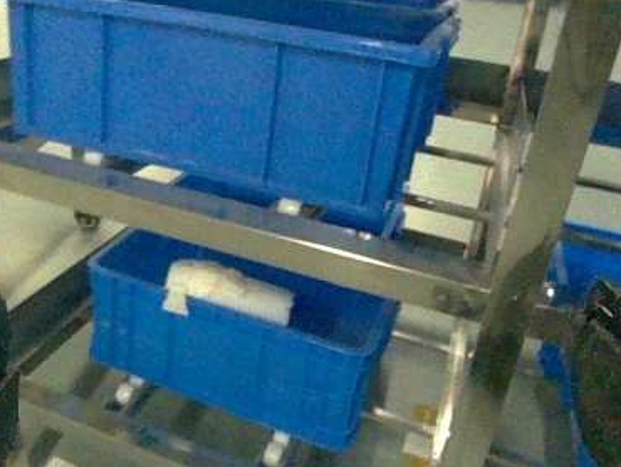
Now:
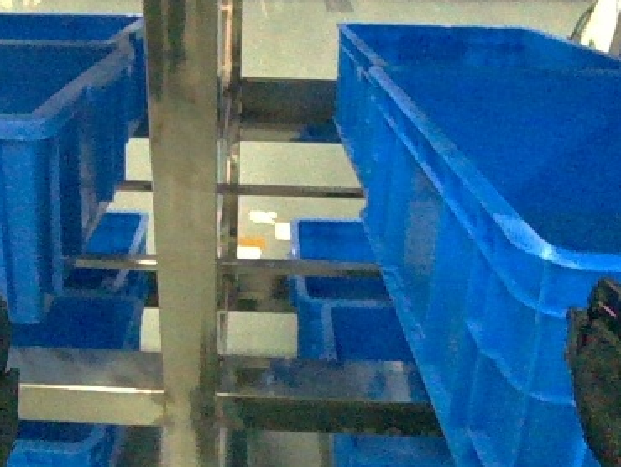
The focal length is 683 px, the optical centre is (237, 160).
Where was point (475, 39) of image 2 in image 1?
out of view
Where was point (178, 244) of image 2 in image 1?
[547, 162]
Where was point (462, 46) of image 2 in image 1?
out of view
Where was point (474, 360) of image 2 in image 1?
out of view
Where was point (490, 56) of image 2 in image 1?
out of view
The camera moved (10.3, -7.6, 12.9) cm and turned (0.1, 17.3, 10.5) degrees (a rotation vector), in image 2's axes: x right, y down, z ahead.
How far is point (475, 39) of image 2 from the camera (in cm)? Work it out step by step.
Same point in image 1: out of view, so can't triangulate
Depth by eye ≈ 115.2 cm
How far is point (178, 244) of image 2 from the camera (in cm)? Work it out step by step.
Same point in image 1: (547, 162)
Lens distortion: small
With the camera's turn undone = (547, 162) rotated by (-0.1, -17.3, -10.5) degrees = (319, 129)
Parallax in x = 319 - 178 = 141 px
Pixels from centre = 319 - 237 = 82 px
Depth = (focal length * move right - pixels from centre * move ahead) / parallax = (683 * 10.3 - 82 * 12.9) / 141 = (7034.9 - 1057.8) / 141 = 5977.1 / 141 = 42.4 cm
